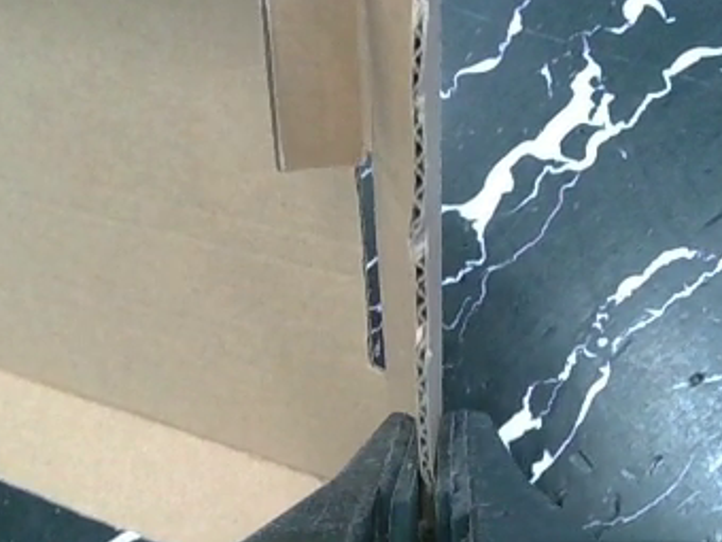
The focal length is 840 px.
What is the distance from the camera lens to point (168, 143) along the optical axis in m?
0.20

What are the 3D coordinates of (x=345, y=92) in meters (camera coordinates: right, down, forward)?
(-0.002, -0.029, 0.141)

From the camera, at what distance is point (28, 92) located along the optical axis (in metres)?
0.21

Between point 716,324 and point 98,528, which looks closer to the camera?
point 716,324

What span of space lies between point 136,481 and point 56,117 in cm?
11.7

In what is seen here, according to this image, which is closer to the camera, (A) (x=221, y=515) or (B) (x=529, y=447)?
(B) (x=529, y=447)

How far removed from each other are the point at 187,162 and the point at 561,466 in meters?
0.12

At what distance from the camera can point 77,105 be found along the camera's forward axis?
0.20 m

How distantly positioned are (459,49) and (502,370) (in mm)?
107

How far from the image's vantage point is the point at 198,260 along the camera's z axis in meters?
0.21

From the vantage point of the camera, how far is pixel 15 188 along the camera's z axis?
23.2cm

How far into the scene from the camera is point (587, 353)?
23.2 cm

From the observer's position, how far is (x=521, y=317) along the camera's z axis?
0.24 meters

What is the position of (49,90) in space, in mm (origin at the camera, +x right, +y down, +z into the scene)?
(-70, -41, 205)

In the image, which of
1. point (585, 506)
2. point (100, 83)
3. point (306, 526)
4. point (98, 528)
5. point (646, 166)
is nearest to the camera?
point (306, 526)

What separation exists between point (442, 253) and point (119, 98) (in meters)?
0.10

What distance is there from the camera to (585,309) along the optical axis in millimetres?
236

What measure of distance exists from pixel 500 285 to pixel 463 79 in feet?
0.23

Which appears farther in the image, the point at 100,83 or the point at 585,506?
the point at 585,506

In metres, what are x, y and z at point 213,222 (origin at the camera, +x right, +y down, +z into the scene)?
(-0.034, -0.011, 0.205)

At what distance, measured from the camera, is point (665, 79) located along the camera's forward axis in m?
0.25

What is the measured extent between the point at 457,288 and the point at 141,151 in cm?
9.8

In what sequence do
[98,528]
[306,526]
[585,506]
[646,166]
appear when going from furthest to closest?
[98,528], [646,166], [585,506], [306,526]
